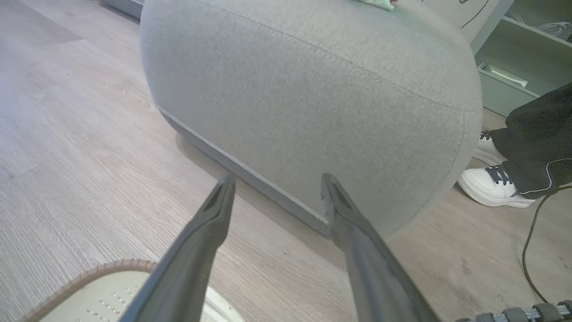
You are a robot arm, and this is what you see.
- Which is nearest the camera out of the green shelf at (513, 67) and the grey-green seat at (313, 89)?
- the grey-green seat
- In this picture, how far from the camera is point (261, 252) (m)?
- 0.407 m
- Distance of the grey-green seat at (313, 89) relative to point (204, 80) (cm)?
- 17.6 cm
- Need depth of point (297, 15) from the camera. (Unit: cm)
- 26.2 cm
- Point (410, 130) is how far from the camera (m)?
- 0.224 m
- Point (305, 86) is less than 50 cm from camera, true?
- yep
